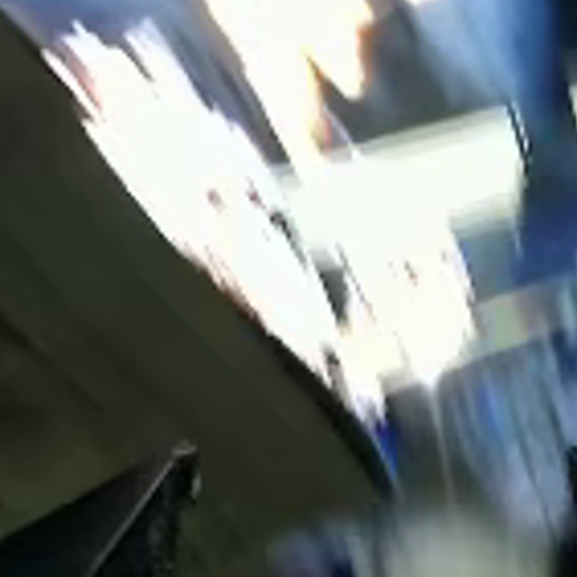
Input: What's the camera depth reading for the spot at pixel column 321, row 538? Answer in cm.
Output: about 36.5 centimeters
Input: Tell me if the spot at pixel column 484, row 521 is farther away than the spot at pixel column 55, row 554. (Y/N)
Output: Y
Input: Hey, which is nearer the camera, the spot at pixel column 100, row 55 or the spot at pixel column 235, row 517?
Output: the spot at pixel column 100, row 55
Input: I'd like to know the distance between the spot at pixel column 235, row 517 and the spot at pixel column 484, row 521. Answer in cm.
Output: about 9.6 centimeters
Input: In this picture, how far from the camera is the spot at pixel column 198, row 116? Answer in cm.
Output: about 28.1 centimeters
